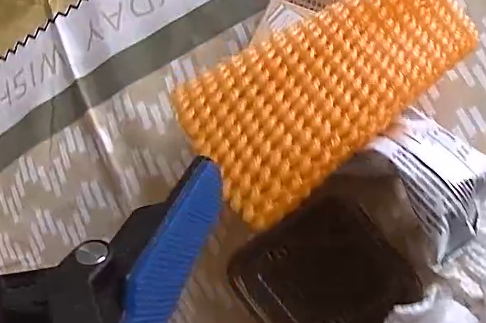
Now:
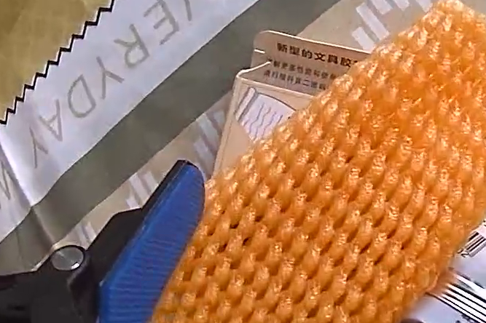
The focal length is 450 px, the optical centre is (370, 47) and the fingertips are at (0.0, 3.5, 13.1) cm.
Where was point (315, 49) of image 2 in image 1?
out of view
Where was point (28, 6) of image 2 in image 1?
out of view
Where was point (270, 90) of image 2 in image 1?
[294, 7]
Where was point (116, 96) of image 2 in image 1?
[173, 4]
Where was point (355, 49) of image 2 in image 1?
out of view
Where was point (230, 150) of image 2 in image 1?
[259, 42]
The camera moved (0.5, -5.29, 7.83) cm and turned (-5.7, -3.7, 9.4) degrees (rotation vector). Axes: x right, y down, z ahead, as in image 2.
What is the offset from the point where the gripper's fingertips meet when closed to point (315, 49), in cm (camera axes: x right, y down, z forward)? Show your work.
Same point in image 1: out of view, so can't triangulate
Depth by eye ≈ 15.7 cm
Right of the camera = (x − centre x) × depth / focal length = (315 − 370) × 15.7 / 450 = -1.9 cm
Down from the camera = (y − centre y) × depth / focal length = (49 − 47) × 15.7 / 450 = 0.1 cm
From the fingertips = (right, down, depth) − fingertips = (-1.9, 0.1, 15.7) − (0.0, 3.5, 13.1) = (-1.9, -3.4, 2.6) cm
Between the fingers? no
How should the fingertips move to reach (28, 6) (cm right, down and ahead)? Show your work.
Same point in image 1: out of view, so can't triangulate
Depth by eye ≈ 17.8 cm
Right of the camera ≈ -17.3 cm
Down from the camera ≈ -2.1 cm
From the fingertips = (right, down, depth) − fingertips = (-17.3, -2.1, 17.8) − (0.0, 3.5, 13.1) = (-17.3, -5.6, 4.7) cm
Between the fingers? no
